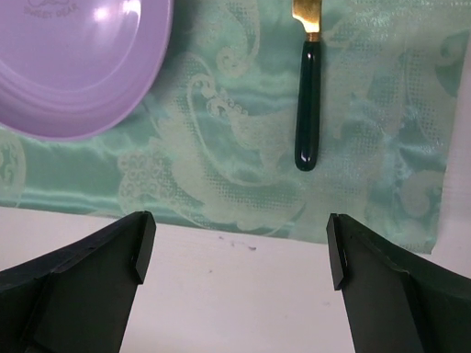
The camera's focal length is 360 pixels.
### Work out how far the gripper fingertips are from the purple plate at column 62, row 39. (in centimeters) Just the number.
18.8

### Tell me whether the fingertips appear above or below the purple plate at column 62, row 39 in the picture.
below

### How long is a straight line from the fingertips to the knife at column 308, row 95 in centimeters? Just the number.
10.3

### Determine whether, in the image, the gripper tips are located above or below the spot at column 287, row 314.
above

